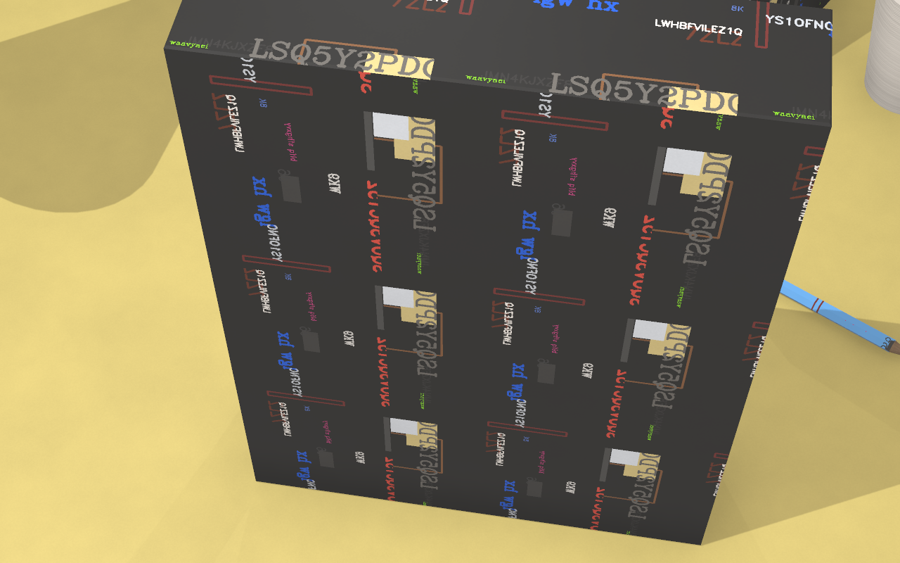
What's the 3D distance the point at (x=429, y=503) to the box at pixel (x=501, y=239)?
211 mm
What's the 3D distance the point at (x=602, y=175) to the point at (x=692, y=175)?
29 mm
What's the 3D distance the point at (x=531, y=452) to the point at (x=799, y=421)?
162 mm
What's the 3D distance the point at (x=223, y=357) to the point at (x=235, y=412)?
34 mm
